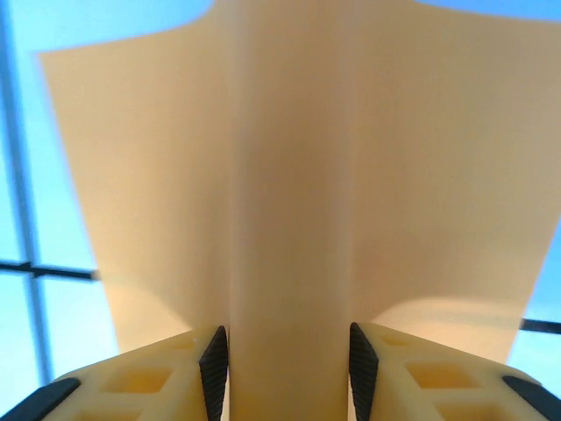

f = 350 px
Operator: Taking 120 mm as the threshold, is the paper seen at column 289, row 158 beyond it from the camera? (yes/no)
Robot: No.
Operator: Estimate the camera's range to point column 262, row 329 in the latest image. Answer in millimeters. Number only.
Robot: 84
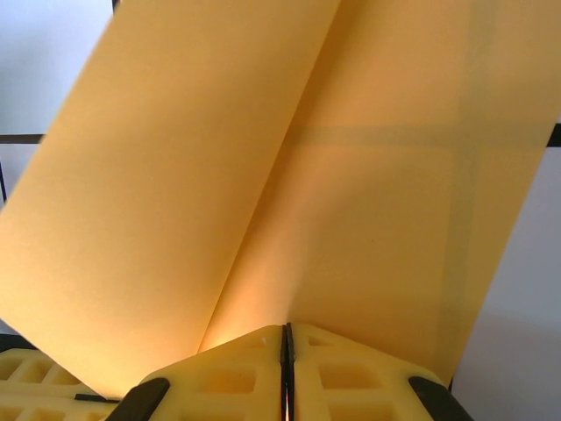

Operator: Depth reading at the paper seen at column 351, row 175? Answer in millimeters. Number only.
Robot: 74
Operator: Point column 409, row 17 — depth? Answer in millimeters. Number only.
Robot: 63
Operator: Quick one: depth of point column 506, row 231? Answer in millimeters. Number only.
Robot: 63
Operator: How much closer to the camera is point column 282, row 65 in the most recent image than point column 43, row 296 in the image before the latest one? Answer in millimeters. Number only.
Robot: 47
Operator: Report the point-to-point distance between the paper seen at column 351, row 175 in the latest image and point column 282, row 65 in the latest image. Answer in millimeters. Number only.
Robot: 27
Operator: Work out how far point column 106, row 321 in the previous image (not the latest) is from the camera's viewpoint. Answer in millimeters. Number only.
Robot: 120
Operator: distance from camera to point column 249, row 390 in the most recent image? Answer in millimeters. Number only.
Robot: 68
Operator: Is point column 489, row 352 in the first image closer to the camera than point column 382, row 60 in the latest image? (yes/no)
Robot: No.
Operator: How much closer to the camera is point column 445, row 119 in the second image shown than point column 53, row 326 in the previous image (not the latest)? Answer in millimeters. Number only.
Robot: 59
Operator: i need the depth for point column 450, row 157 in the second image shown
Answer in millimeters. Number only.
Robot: 64
